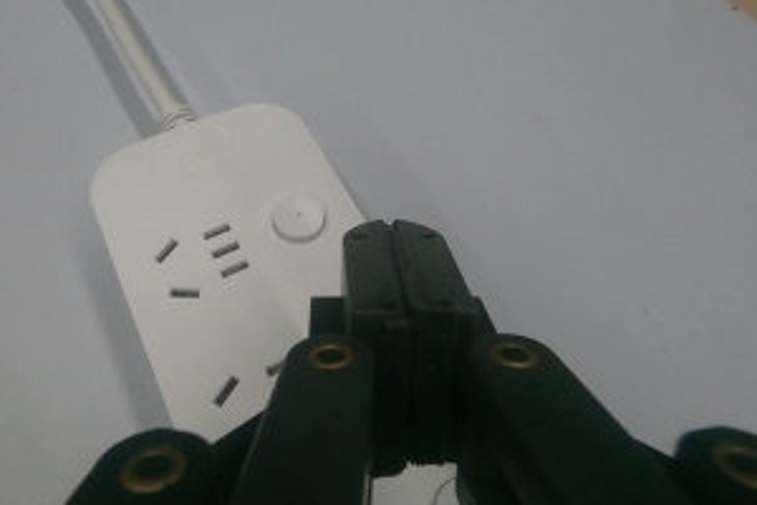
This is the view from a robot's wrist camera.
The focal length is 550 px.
the button at (299, 218) aperture needed: 1.4 centimeters
